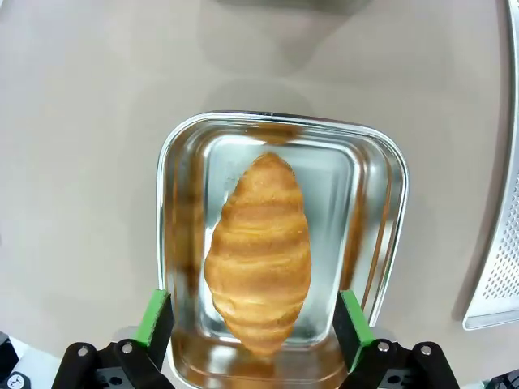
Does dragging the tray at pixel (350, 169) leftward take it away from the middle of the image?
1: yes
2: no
2
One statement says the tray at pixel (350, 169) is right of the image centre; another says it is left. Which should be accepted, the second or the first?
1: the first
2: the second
1
